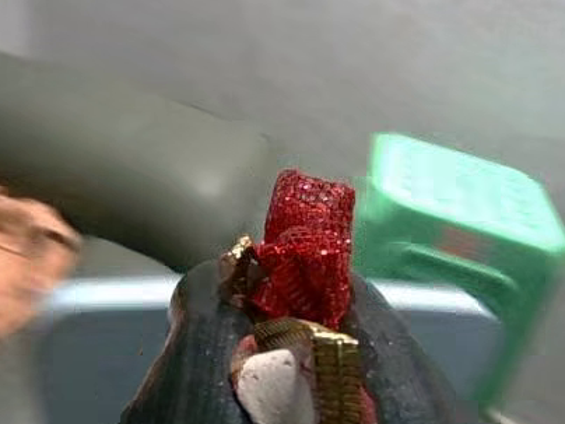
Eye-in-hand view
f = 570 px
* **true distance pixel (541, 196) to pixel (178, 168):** 520 millimetres
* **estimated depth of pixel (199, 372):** 60 millimetres
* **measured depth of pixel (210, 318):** 66 millimetres
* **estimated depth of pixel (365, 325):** 69 millimetres
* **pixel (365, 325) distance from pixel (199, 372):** 21 millimetres
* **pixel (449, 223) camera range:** 722 millimetres
